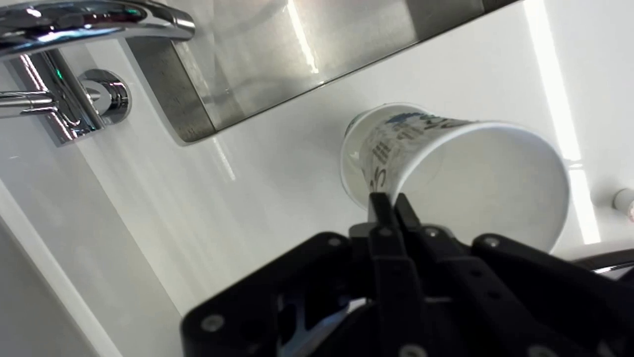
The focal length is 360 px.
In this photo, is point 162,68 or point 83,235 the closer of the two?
point 83,235

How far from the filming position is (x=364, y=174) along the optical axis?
9.32 inches

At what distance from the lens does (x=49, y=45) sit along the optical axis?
0.151 m

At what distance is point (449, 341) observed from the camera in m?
0.082

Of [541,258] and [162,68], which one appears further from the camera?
[162,68]

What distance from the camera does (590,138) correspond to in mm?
389

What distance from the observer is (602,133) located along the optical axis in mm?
388

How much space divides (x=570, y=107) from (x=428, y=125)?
29.3 cm

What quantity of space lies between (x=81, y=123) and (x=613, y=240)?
0.564 meters

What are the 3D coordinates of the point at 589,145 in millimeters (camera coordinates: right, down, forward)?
(290, -38, 391)

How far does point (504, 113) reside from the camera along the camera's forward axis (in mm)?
380

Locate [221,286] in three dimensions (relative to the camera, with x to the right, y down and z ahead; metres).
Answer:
(-0.117, 0.126, 0.431)

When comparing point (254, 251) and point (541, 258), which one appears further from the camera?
point (254, 251)

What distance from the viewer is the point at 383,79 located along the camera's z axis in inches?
14.47

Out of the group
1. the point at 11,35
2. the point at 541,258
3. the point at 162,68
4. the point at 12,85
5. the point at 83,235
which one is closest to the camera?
the point at 541,258

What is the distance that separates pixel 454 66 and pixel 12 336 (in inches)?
17.65

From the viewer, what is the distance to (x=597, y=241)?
0.422 m

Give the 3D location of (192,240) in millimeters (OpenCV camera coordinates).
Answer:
(-145, 69, 415)

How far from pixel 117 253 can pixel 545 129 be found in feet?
1.540

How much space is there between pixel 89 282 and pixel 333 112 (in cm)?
28.0

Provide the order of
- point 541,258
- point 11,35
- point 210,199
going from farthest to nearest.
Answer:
point 210,199
point 11,35
point 541,258

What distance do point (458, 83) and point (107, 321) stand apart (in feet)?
1.334

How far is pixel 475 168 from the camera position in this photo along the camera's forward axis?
20.9 cm
